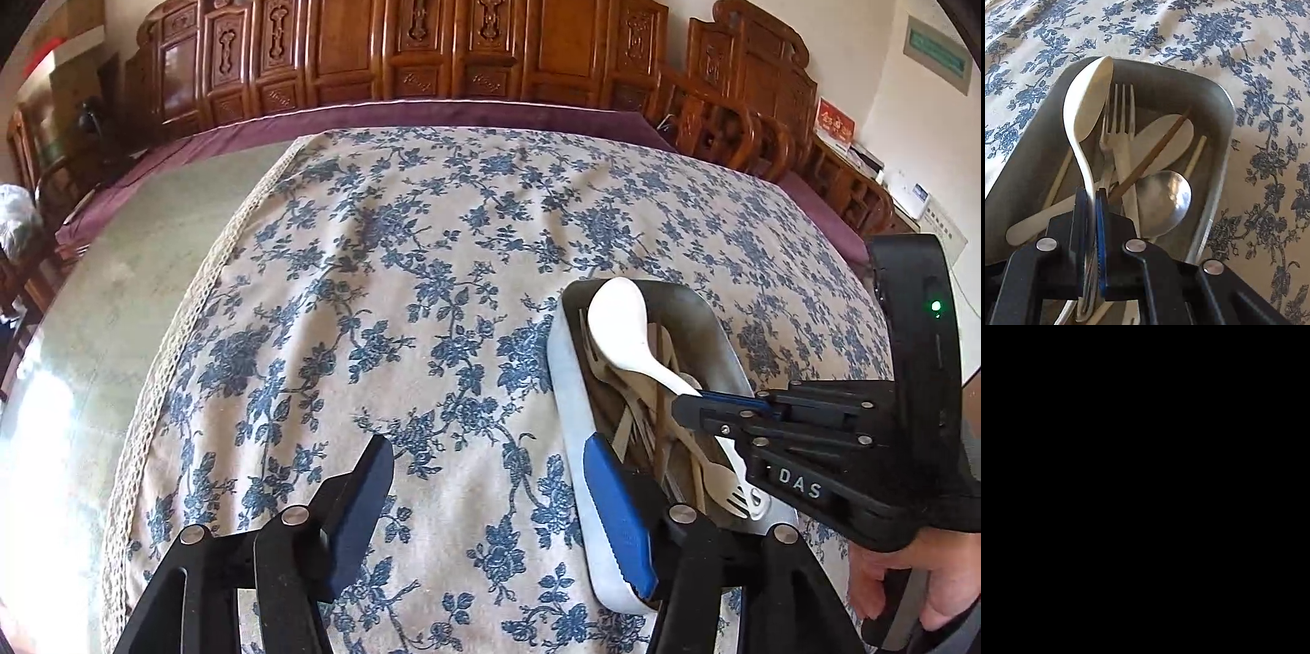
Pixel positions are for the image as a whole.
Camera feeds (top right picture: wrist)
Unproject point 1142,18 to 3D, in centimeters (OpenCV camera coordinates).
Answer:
(0.1, -17.7, 27.4)

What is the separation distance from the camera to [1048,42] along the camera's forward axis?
0.26m

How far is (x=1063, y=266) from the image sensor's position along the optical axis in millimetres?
73

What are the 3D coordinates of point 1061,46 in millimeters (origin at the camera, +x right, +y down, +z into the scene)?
(-97, -136, 256)

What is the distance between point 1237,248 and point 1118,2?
0.33 m

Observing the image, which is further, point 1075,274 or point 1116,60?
point 1116,60

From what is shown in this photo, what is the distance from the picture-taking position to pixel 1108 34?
260 millimetres

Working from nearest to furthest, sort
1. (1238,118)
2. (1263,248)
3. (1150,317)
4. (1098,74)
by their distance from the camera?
1. (1150,317)
2. (1098,74)
3. (1263,248)
4. (1238,118)

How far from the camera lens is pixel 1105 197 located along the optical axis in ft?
0.38

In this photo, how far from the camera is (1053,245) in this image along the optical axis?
77 millimetres

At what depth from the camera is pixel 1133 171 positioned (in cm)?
16.8

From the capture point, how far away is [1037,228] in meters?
0.15

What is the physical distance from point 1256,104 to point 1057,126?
0.584 ft

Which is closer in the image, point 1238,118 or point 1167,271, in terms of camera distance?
point 1167,271

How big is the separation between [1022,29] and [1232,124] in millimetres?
305

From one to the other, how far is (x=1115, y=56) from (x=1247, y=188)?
183 mm

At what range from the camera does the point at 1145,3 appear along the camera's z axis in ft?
0.95
